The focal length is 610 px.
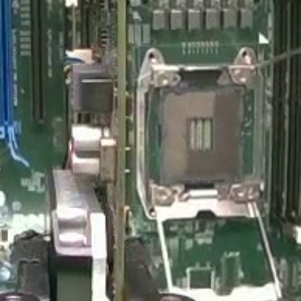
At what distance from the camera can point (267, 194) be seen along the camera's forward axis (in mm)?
397

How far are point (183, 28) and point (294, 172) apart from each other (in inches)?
4.39

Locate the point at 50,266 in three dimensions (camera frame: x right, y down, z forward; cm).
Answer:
(-2.2, 2.5, 13.3)

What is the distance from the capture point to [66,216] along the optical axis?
137mm

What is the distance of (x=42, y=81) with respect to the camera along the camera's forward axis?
0.35 meters

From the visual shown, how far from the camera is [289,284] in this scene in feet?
1.35

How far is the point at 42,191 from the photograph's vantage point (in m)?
0.37

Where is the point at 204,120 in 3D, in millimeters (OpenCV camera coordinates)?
(31, -19, 378)

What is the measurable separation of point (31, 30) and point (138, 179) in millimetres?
110

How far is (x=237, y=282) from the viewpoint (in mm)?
406

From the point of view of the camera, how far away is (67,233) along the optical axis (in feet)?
0.43

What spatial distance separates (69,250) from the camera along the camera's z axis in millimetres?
128

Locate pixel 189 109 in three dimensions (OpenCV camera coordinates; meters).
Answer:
(0.023, -0.025, 0.374)

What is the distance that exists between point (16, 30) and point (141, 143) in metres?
0.10

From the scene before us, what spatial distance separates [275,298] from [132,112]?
0.13 m

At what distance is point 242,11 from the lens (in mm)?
364
